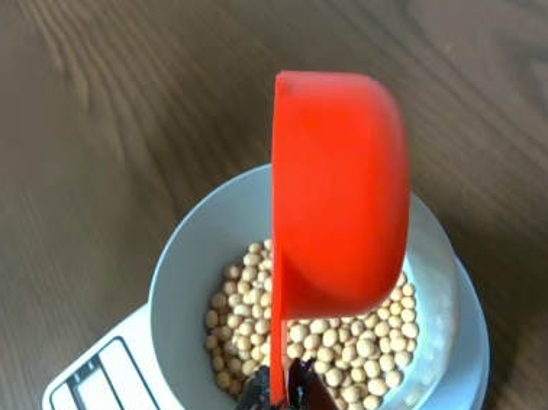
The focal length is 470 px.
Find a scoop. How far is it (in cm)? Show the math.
Location: (341, 184)
Opposite edges: (273, 237), (406, 239)
Size in the image = √((406 − 273)² + (239 − 237)²) = 133 px
Actual size ≈ 2.9 cm
Distance = focal length × actual size ÷ size in the image = 470 × 2.9 ÷ 133 = 10.2 cm
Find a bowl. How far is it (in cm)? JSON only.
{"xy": [228, 222], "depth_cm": 21.7}
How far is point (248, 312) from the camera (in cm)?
21.5
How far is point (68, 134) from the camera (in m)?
0.375
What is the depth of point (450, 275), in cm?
16.7
